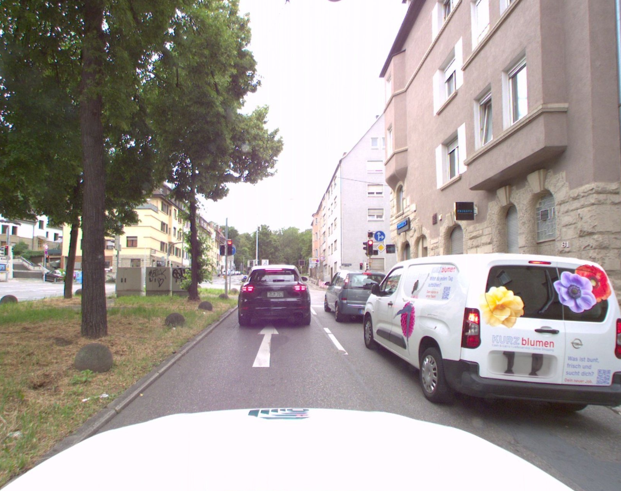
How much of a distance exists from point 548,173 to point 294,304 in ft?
23.2

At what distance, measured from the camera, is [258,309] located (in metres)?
9.48

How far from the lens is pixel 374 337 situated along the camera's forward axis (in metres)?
7.08

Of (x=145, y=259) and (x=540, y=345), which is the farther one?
(x=145, y=259)

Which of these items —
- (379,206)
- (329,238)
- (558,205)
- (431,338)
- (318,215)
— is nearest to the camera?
(431,338)

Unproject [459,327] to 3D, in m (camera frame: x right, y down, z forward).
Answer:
(1.56, 0.88, 4.13)

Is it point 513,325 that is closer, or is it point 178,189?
point 513,325

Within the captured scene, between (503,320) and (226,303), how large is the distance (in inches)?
460

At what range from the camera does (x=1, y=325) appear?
665cm

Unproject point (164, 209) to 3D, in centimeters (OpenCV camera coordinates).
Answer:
(-2323, -560, 5703)

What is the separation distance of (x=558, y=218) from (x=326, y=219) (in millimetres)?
46704

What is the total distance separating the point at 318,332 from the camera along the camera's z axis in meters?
9.09

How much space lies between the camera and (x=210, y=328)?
9.06 m

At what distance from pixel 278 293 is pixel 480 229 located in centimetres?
760

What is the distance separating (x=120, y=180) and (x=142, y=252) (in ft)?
146

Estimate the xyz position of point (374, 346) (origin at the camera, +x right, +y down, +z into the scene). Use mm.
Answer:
(1227, 1972, 7420)

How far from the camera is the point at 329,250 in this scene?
178ft

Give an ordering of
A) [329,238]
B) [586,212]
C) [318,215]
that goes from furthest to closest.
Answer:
[318,215] > [329,238] > [586,212]

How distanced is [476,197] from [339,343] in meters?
8.49

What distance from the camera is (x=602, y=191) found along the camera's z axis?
8.58m

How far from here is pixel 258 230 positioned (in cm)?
6740

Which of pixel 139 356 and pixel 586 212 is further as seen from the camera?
pixel 586 212

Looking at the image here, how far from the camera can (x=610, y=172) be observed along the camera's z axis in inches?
340
